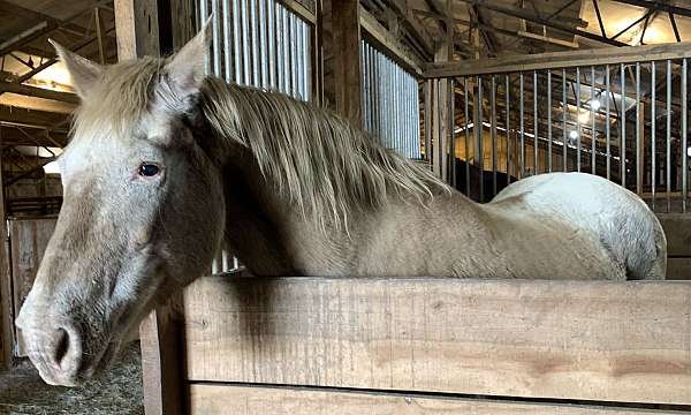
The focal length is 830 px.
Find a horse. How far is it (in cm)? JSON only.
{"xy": [279, 206], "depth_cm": 229.2}
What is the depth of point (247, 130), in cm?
222.8
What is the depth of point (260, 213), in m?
2.309
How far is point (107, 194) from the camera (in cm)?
205.2
